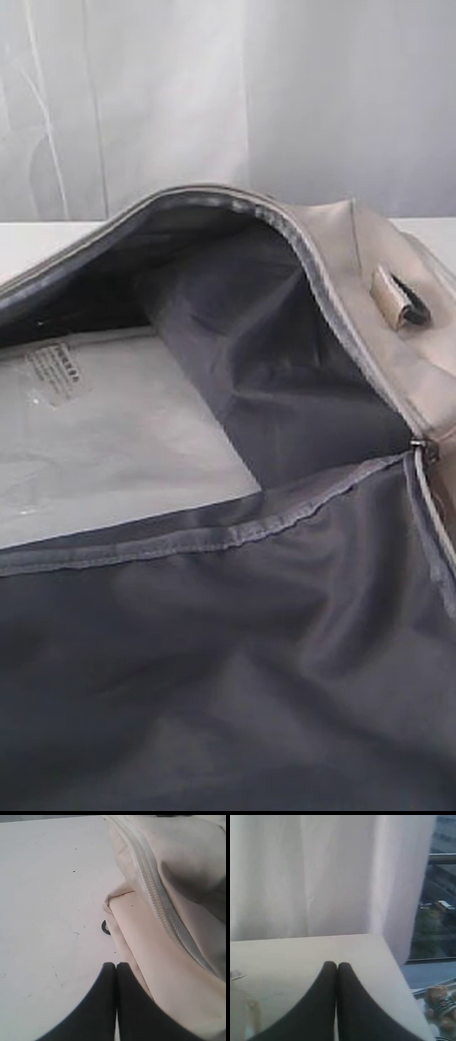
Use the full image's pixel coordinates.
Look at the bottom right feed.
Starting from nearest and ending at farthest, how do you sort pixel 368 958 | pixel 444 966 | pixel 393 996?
pixel 393 996, pixel 368 958, pixel 444 966

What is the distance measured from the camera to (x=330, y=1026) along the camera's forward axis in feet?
0.221

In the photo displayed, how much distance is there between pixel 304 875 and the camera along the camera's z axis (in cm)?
78.6

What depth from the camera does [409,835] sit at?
0.737 m

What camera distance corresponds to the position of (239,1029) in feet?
1.480

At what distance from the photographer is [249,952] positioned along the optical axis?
0.751 meters

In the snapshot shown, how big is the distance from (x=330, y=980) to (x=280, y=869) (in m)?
0.731

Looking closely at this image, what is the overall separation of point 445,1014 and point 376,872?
108.7cm

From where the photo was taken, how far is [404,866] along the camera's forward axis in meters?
0.788

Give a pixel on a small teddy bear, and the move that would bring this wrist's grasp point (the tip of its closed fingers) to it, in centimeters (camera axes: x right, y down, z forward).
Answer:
[443,1006], offset (63.2, 46.0, 138.4)

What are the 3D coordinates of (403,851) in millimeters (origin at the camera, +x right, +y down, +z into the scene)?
(198, -252, 759)

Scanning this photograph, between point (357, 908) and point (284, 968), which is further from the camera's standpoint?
point (357, 908)

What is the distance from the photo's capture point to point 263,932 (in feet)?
2.860

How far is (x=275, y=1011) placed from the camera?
55.3cm

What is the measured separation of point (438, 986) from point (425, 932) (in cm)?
104.3

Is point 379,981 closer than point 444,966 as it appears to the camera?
Yes

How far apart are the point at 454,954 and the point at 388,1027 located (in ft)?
7.966

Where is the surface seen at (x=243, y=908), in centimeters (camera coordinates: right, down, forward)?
(-35.1, -6.7, 81.1)
